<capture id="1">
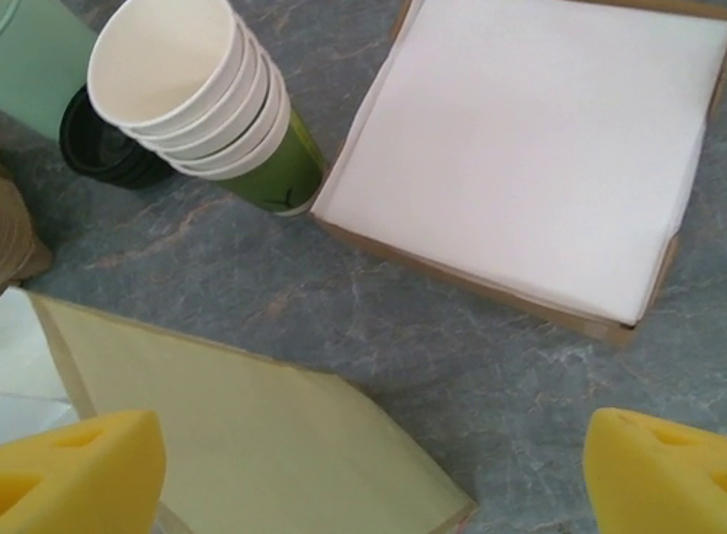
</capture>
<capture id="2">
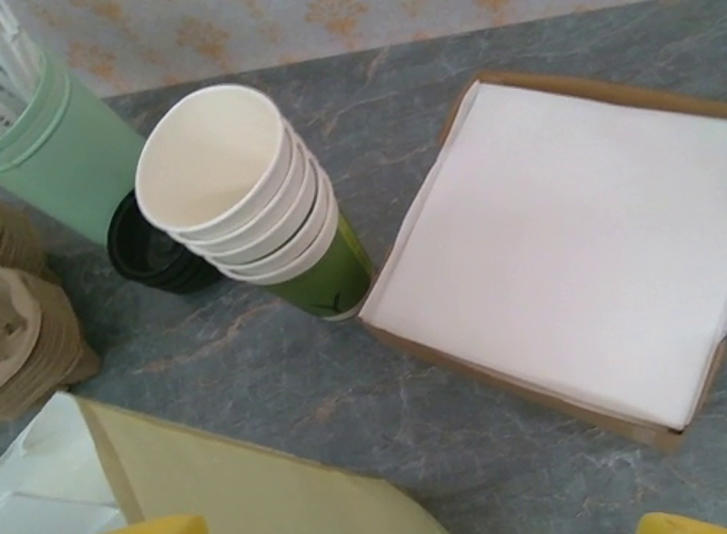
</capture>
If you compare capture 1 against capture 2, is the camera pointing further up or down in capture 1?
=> down
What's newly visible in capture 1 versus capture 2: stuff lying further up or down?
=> down
